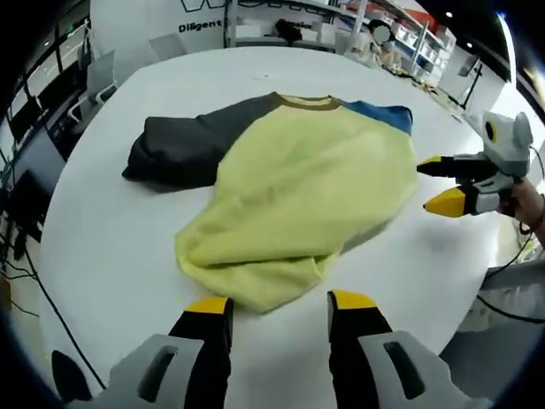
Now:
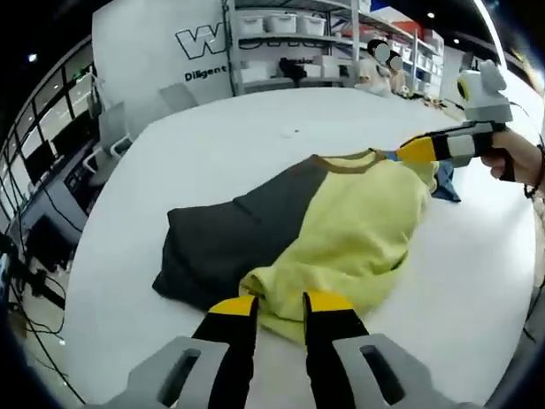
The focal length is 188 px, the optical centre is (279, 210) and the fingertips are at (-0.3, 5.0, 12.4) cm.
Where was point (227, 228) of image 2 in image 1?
[186, 132]
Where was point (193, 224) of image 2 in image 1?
[161, 129]
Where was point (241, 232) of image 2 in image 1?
[197, 135]
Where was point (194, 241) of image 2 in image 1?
[159, 140]
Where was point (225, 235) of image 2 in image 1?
[183, 136]
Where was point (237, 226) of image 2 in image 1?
[194, 133]
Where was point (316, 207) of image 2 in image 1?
[261, 127]
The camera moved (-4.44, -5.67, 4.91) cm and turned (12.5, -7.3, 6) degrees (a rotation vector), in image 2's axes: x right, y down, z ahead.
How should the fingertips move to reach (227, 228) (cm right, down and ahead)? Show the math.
Same point in image 1: (186, 132)
Lens distortion: too large to triangulate
Estimated depth ~ 18.2 cm
Right of the camera ~ -5.2 cm
Down from the camera ~ 1.8 cm
Offset = (right, down, depth) - fingertips = (-5.2, 1.8, 18.2) - (-0.3, 5.0, 12.4) = (-4.9, -3.2, 5.8) cm
Would the fingertips close on that exact spot? no
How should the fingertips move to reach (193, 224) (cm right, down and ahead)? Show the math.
Same point in image 1: (161, 129)
Lens distortion: too large to triangulate
Estimated depth ~ 16.7 cm
Right of the camera ~ -8.3 cm
Down from the camera ~ 1.4 cm
Offset = (right, down, depth) - fingertips = (-8.3, 1.4, 16.7) - (-0.3, 5.0, 12.4) = (-8.0, -3.6, 4.3) cm
Would the fingertips close on that exact spot? no
